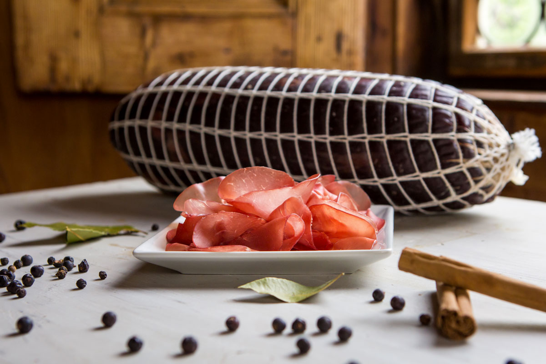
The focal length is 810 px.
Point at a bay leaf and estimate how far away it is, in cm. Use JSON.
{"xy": [84, 230], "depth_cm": 55.9}
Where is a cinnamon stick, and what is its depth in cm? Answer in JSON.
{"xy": [454, 312], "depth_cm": 40.1}
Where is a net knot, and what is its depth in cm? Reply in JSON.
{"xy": [523, 153], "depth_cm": 59.6}
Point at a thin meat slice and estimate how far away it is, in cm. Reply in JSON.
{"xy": [272, 199], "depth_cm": 49.3}
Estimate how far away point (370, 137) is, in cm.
60.7
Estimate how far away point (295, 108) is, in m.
0.629
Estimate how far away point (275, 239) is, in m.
0.475
